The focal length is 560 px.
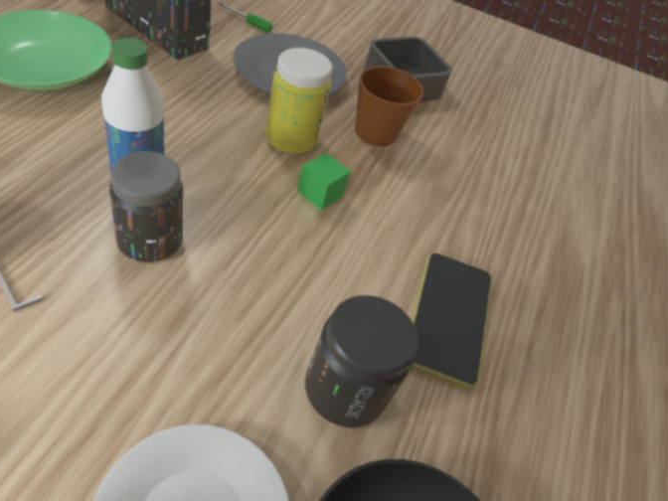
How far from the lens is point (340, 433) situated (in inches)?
18.63

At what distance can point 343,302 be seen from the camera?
0.439m

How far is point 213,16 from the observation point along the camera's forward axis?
87.4 cm

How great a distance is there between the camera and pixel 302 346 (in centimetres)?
52.0

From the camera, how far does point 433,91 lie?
0.829 meters

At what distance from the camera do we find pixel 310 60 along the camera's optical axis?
0.636 meters

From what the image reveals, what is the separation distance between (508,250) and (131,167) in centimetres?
43.0

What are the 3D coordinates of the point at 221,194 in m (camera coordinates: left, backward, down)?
(0.129, -0.625, -0.064)

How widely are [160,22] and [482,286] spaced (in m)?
0.555

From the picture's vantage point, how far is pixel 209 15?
770 millimetres

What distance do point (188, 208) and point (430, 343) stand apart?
293 millimetres

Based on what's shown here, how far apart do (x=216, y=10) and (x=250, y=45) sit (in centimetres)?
13.3

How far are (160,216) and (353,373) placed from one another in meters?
0.225

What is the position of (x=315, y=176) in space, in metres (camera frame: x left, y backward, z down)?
(0.021, -0.619, -0.082)

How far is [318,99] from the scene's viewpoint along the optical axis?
0.639 m

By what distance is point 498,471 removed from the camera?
483 mm

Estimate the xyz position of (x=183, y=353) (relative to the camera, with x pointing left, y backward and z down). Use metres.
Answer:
(0.135, -0.488, 0.092)

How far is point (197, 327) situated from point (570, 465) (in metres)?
0.353
